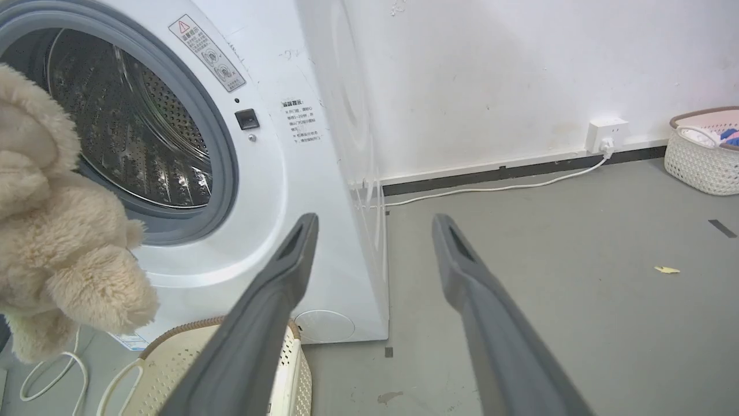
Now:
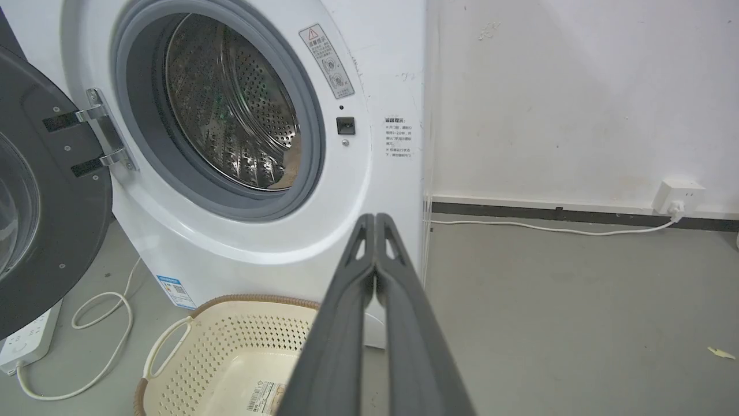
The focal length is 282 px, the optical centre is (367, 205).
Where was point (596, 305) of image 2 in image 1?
[550, 250]
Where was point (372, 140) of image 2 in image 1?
[276, 129]
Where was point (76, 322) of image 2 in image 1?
[25, 394]
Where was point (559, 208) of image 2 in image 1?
[502, 167]
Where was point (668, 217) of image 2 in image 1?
[601, 155]
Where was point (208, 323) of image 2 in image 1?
[163, 360]
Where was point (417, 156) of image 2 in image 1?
[326, 137]
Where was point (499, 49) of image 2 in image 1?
[412, 22]
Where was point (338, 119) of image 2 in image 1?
[237, 114]
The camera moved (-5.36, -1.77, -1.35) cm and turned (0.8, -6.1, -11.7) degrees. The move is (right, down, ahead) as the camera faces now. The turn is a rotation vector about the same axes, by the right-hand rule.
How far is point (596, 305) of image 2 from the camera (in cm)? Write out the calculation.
In image 1: (550, 250)
Lens distortion: too large to triangulate
Depth by eye ≈ 63.9 cm
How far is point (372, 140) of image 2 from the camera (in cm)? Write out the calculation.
In image 1: (276, 129)
Lens distortion: small
With the camera's turn undone = (276, 129) rotated by (-0.8, 6.1, 11.7) degrees = (324, 122)
Parallax in x = 324 − 372 = -48 px
Pixels from centre = 324 − 367 = -43 px
Depth = (focal length × move right − pixels from centre × move ahead) ÷ parallax = (282 × (-5.36) − (-43) × (-1.35)) ÷ (-48) = (-1511.52 − 58.05) ÷ (-48) = -1569.57 ÷ (-48) = 32.7 cm
